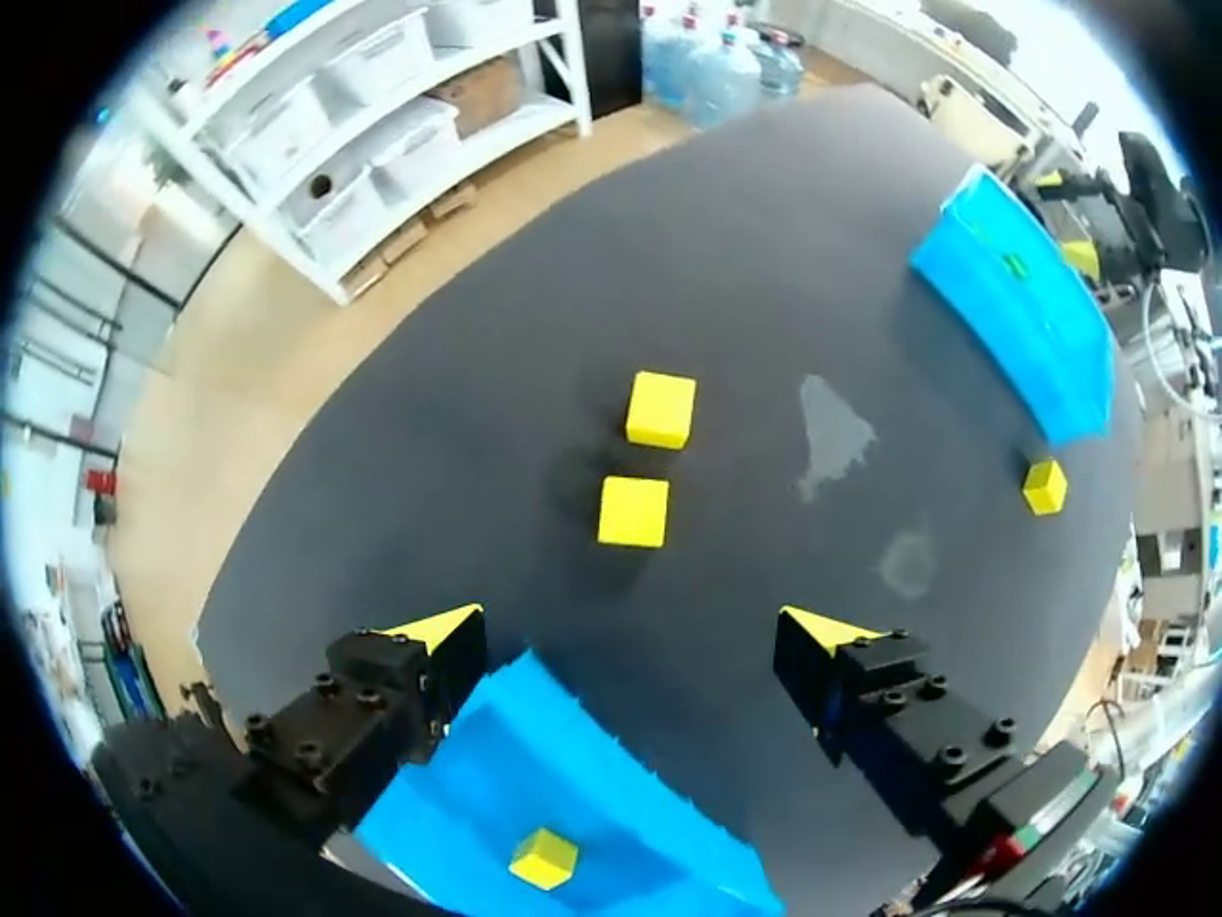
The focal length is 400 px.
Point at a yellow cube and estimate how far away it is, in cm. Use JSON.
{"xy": [663, 400], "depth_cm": 19.7}
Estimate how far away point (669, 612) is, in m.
0.207
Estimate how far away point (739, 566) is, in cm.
21.0
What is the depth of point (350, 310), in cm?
107.4
